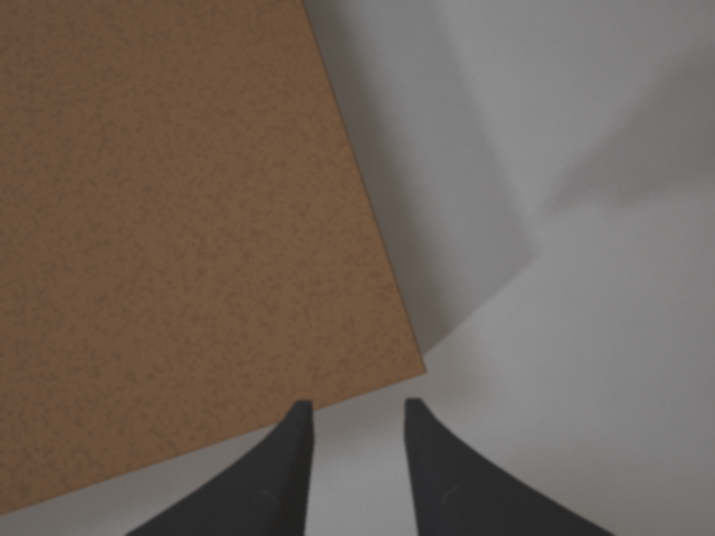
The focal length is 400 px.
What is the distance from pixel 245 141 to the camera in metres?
0.14

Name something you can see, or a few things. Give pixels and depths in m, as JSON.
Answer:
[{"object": "box", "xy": [176, 237], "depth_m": 0.126}]

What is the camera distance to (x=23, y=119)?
13.0cm

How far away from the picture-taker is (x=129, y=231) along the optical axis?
12.5cm

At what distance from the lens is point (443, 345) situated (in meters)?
0.16

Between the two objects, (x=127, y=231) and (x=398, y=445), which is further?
(x=398, y=445)

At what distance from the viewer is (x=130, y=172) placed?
129mm

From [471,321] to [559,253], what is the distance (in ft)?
0.16

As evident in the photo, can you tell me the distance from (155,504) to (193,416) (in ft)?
0.16

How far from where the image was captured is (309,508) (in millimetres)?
141

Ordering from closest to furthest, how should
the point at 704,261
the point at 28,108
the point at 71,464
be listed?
the point at 71,464, the point at 28,108, the point at 704,261

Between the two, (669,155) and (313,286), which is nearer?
(313,286)

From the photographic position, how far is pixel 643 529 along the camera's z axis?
148 millimetres

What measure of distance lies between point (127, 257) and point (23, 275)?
0.03m

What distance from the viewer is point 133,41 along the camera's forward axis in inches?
5.49

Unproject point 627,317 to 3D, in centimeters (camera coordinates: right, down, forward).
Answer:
(11.0, 2.0, 16.4)

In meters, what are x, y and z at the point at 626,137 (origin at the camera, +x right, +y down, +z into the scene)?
(0.122, -0.059, 0.182)

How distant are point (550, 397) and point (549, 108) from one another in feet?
0.41
